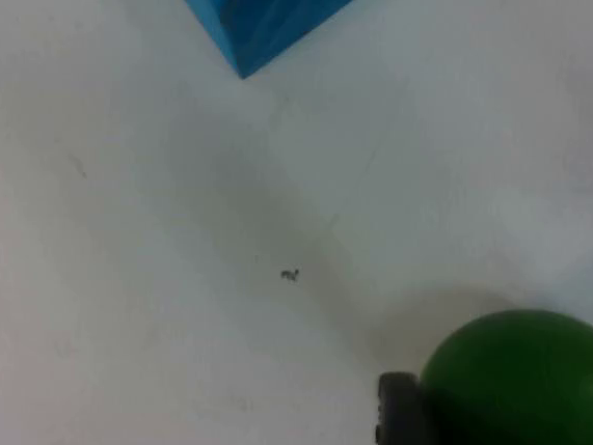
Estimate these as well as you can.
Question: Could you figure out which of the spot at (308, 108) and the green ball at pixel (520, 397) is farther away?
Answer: The spot at (308, 108)

